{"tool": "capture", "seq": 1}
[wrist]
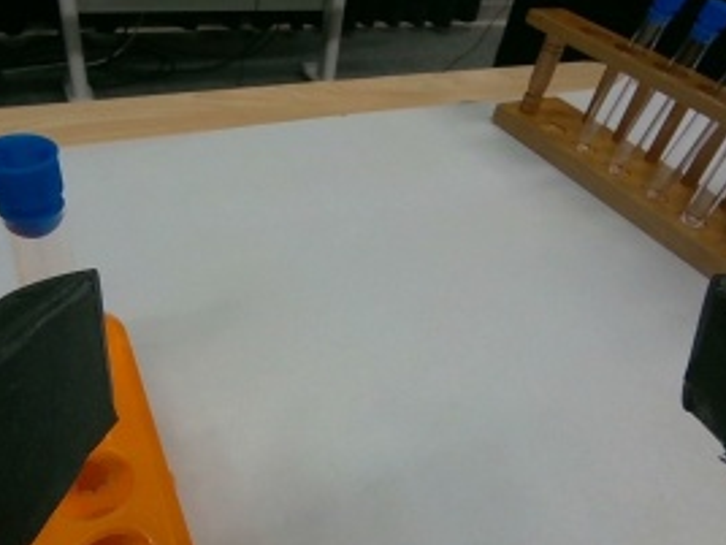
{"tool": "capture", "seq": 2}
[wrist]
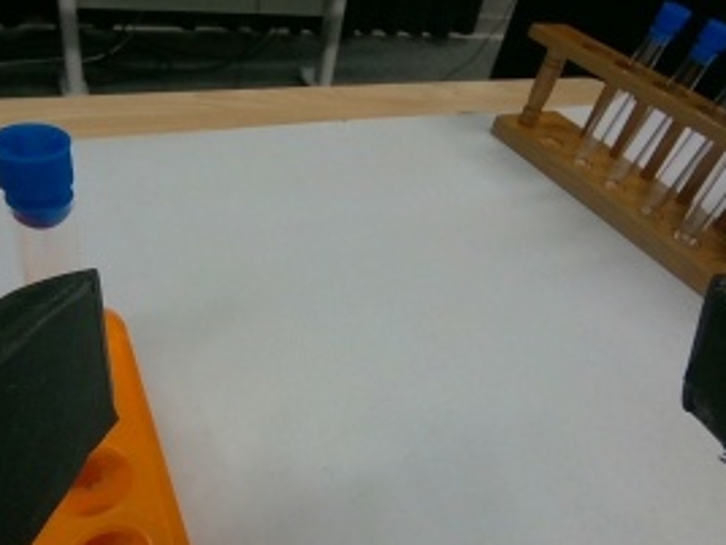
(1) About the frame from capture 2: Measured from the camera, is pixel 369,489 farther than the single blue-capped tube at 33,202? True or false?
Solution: True.
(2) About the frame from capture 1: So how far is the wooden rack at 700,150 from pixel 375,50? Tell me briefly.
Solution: 2066 mm or so.
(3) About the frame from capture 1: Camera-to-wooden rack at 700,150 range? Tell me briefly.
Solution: Maybe 389 mm.
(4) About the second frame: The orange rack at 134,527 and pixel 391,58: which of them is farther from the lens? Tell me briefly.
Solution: Pixel 391,58 is farther.
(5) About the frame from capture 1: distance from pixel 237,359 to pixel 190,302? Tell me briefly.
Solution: They're about 40 mm apart.
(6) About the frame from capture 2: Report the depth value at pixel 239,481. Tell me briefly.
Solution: Somewhere near 203 mm.
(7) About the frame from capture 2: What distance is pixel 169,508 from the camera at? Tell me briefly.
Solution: Approximately 143 mm.
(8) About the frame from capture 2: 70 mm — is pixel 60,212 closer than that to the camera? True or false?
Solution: False.
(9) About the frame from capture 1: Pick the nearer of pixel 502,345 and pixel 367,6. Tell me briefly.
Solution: Pixel 502,345 is nearer the lens.
